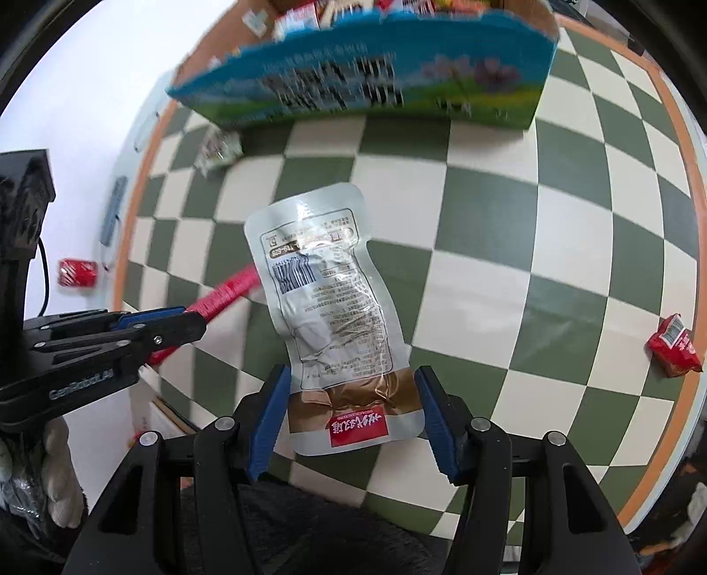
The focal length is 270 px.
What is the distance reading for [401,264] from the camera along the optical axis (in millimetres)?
223

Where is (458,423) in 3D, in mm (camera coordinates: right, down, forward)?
(35, 40, 77)

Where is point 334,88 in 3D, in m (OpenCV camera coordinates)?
(-0.013, -0.180, 0.181)

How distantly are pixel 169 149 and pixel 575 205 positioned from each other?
0.581 metres

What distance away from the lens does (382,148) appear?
226 mm

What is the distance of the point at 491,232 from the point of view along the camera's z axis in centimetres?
19.7

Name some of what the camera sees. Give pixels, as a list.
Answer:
- red wrapped candy [674,345]
- silver pouch [329,304]

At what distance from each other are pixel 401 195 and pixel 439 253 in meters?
0.060

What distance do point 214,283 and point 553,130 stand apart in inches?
15.99

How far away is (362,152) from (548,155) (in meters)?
0.180

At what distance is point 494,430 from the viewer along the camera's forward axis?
68 millimetres

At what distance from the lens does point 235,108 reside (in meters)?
0.220

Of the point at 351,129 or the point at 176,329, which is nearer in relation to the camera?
the point at 176,329

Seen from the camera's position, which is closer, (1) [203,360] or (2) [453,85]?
(2) [453,85]

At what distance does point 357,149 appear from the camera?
0.235 meters

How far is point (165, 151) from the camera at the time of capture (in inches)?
14.15

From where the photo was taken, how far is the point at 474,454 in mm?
64

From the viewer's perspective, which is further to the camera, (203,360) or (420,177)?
(203,360)
